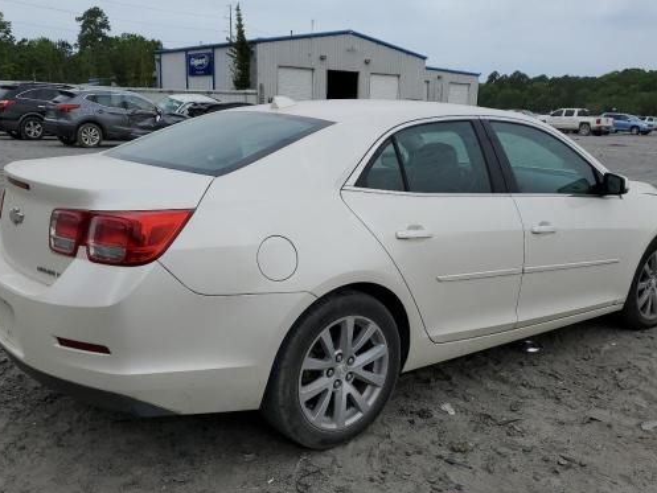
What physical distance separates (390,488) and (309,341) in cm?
70

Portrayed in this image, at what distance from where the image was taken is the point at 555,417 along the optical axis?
3.73 metres

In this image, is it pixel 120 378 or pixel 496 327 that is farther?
pixel 496 327

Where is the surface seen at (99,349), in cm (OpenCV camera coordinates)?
(-87, 39, 273)

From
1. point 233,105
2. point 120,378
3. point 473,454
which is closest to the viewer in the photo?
point 120,378

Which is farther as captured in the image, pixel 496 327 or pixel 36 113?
pixel 36 113

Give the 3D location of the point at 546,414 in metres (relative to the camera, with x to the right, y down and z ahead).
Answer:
(1.15, 0.89, 3.76)

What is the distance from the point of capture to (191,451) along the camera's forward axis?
3.27m

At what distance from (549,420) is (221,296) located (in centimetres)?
192

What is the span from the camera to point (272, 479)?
3.05 metres

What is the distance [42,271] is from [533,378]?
278 cm

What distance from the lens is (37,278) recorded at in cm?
301

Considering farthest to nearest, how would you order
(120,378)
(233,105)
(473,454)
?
(233,105) > (473,454) > (120,378)

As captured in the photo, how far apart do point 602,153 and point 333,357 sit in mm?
27481

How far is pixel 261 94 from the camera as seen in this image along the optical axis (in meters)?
42.9

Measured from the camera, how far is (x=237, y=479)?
305 cm

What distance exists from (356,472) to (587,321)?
286cm

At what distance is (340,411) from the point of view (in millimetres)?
3265

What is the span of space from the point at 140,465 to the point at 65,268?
94cm

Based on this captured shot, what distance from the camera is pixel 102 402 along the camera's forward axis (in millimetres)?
2810

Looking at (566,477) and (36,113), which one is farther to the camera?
(36,113)

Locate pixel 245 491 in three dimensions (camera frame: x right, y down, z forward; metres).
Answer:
(-0.34, 1.01, 2.97)

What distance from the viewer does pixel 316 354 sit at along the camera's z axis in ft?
10.4
